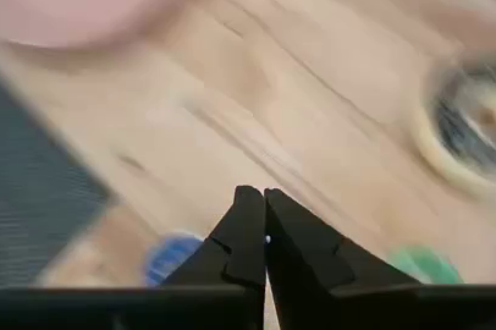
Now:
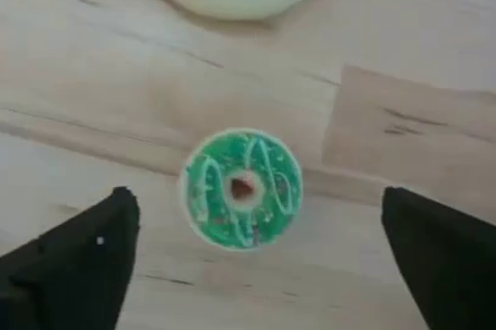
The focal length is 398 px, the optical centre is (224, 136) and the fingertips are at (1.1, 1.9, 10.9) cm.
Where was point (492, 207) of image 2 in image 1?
out of view
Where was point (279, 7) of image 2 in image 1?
[487, 186]
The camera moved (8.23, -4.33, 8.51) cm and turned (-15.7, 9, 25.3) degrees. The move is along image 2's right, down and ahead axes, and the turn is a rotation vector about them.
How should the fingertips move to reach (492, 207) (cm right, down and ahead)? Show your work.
Same point in image 1: out of view, so can't triangulate
Estimated depth ~ 17.1 cm
Right of the camera ~ 11.7 cm
Down from the camera ~ 3.1 cm
Offset = (right, down, depth) - fingertips = (11.7, 3.1, 17.1) - (1.1, 1.9, 10.9) = (10.6, 1.2, 6.2) cm
Would closing now pinch that exact spot? no
